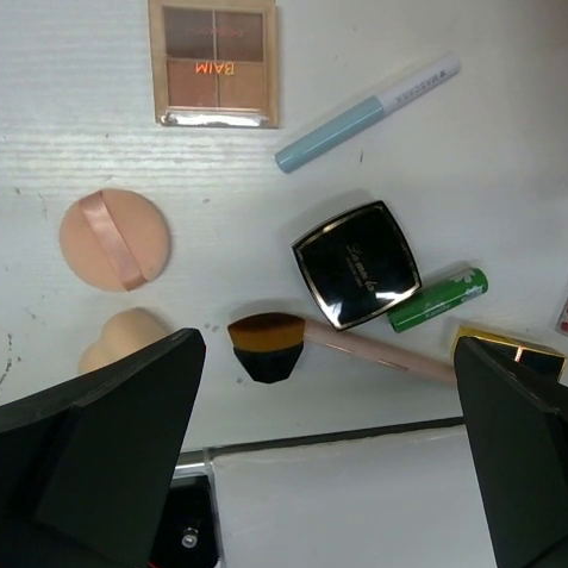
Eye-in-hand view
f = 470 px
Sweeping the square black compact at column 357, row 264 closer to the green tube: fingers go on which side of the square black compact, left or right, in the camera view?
Left.
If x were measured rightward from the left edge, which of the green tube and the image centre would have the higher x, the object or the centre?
The object.
